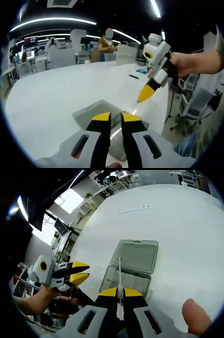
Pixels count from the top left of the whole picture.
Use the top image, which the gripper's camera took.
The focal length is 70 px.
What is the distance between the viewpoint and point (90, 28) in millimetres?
3875

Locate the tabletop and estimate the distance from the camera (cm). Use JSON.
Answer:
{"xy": [52, 98], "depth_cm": 30.4}

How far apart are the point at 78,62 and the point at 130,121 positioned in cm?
312.0

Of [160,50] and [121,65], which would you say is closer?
[160,50]

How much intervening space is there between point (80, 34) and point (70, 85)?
493.6 cm

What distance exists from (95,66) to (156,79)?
962 millimetres

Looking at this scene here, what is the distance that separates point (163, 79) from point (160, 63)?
50 millimetres

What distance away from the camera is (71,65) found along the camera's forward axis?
3.618 feet

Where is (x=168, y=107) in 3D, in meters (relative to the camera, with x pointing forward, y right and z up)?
(1.454, 1.362, -0.674)

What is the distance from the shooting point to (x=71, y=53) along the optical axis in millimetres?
1049

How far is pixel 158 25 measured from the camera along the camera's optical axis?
7.938 feet

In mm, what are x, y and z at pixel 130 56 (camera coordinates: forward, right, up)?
(1479, 326, 516)

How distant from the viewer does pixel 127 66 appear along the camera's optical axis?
126.5 cm

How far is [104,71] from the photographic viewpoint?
829 millimetres

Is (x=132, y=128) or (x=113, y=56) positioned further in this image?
(x=113, y=56)

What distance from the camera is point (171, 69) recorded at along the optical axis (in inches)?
5.81

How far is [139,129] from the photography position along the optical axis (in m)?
0.07

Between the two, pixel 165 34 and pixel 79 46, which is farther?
pixel 79 46
